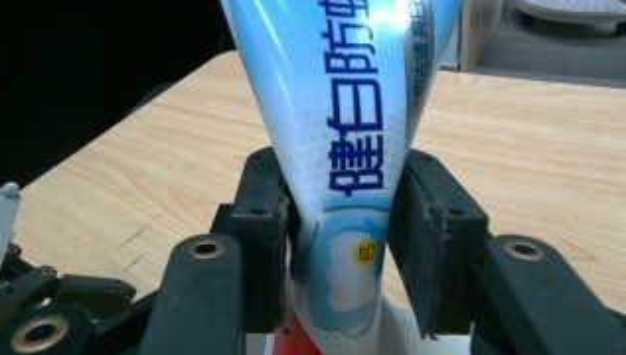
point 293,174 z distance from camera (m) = 0.083
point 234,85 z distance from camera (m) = 0.460
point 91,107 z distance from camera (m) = 1.374
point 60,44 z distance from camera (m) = 1.223
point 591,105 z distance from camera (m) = 0.335
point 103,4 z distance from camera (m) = 1.299
